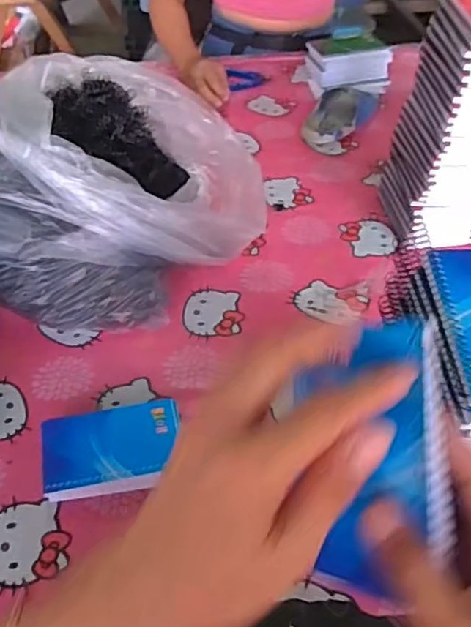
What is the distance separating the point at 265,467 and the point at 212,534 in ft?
0.10

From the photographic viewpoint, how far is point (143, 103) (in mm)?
798

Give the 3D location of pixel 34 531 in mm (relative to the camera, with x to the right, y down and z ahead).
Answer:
(-189, 205, 528)

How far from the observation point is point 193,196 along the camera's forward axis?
2.529ft

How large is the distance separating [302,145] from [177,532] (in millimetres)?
882

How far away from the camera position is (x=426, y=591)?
23.8 cm

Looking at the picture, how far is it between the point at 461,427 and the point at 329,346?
0.462 ft

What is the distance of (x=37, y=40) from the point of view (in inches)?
93.10

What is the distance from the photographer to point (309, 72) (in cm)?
120.0

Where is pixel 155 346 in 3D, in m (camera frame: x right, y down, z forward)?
(-0.097, 0.041, 0.689)

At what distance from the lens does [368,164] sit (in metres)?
0.96

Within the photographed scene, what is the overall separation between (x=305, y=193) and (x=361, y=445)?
2.358ft

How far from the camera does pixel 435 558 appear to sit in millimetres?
255

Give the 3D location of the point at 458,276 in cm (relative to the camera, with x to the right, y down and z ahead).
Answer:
(14.8, -2.3, 40.3)

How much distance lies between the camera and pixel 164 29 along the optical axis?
1241 mm

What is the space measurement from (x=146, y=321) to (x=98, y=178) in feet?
0.58

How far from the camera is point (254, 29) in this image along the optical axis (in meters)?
1.26
